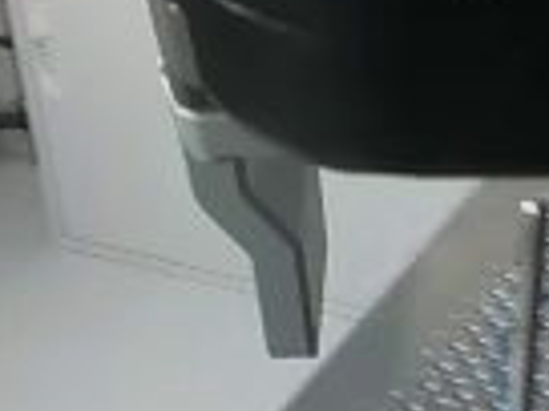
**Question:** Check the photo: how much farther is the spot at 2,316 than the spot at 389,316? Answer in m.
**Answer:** about 1.2 meters

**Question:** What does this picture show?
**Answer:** It shows a blurry close view of a grey gripper finger and a dark rounded shape in front of pale surfaces, with a shiny bumpy area and a metal post at the lower right.

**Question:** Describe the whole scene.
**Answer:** A large dark rounded shape fills the top right, with a grey angled gripper finger pointing down beside it. Behind them are a pale, plain surface with a thin line across it and, at the lower right, a grey surface with a shiny, bumpy patch. A slim metal post stands at the right edge.

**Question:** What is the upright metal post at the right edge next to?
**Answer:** A shiny, bumpy metallic surface

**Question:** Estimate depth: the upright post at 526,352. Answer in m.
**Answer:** about 0.5 meters

